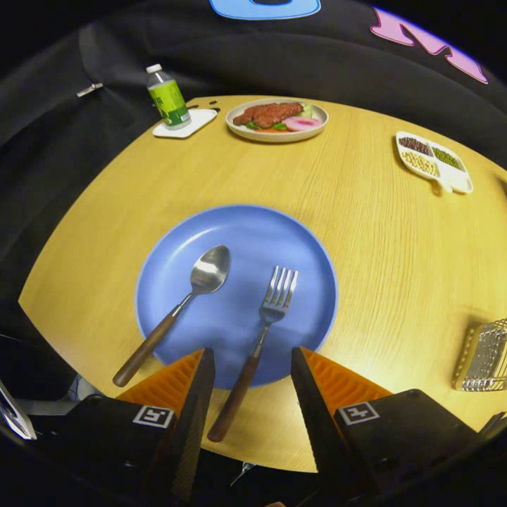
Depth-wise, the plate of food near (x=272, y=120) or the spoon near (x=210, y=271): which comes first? spoon
